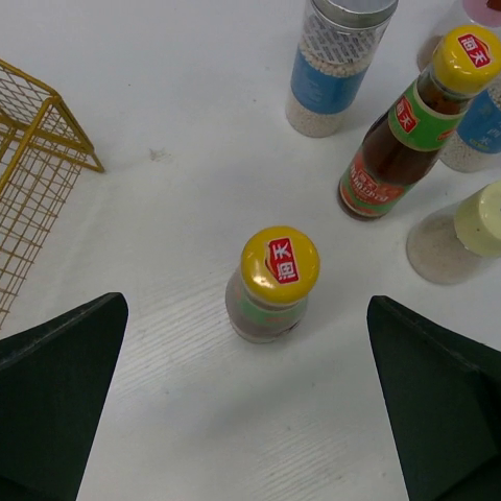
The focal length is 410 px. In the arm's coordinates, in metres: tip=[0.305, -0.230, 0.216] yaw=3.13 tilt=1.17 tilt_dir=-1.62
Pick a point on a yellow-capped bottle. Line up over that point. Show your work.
Yellow-capped bottle: at (273, 279)
Going straight down, the gripper lands at: (236, 344)
Offset right in the image ≈ 0.011 m
Offset up in the image ≈ 0.011 m
Image right, in the arm's axes = (cos(yaw), sin(yaw)) = (cos(3.13), sin(3.13)) = (-1.000, 0.012)
Image up, in the arm's axes = (-sin(yaw), cos(yaw)) = (-0.012, -1.000)
Move = offset right × image right + offset up × image up = 0.011 × (-1.000, 0.012) + 0.011 × (-0.012, -1.000) = (-0.011, -0.011) m
Goal = tip + move = (0.305, -0.230) + (-0.011, -0.011) = (0.294, -0.241) m
Distance to move = √((-0.011)² + (-0.011)²) = 0.016 m
Lined up already (within 0.02 m)? 0.016 < 0.02, so yes
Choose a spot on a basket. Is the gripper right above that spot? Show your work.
Basket: at (19, 195)
Going straight down, the gripper lands at: (236, 344)
Offset right in the image ≈ -0.196 m
Offset up in the image ≈ 0.128 m
Image right, in the arm's axes = (cos(yaw), sin(yaw)) = (cos(3.13), sin(3.13)) = (-1.000, 0.012)
Image up, in the arm's axes = (-sin(yaw), cos(yaw)) = (-0.012, -1.000)
Move = offset right × image right + offset up × image up = -0.196 × (-1.000, 0.012) + 0.128 × (-0.012, -1.000) = (0.194, -0.130) m
Goal = tip + move = (0.305, -0.230) + (0.194, -0.130) = (0.499, -0.360) m
Distance to move = √(0.194² + (-0.130)²) = 0.234 m
Lined up (within 0.02 m)? 0.234 ≥ 0.02, so no
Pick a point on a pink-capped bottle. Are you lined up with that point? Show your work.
Pink-capped bottle: at (487, 16)
Going straight down, the gripper lands at: (236, 344)
Offset right in the image ≈ 0.196 m
Offset up in the image ≈ 0.254 m
Image right, in the arm's axes = (cos(yaw), sin(yaw)) = (cos(3.13), sin(3.13)) = (-1.000, 0.012)
Image up, in the arm's axes = (-sin(yaw), cos(yaw)) = (-0.012, -1.000)
Move = offset right × image right + offset up × image up = 0.196 × (-1.000, 0.012) + 0.254 × (-0.012, -1.000) = (-0.199, -0.252) m
Goal = tip + move = (0.305, -0.230) + (-0.199, -0.252) = (0.106, -0.482) m
Distance to move = √((-0.199)² + (-0.252)²) = 0.321 m
Lined up (within 0.02 m)? 0.321 ≥ 0.02, so no
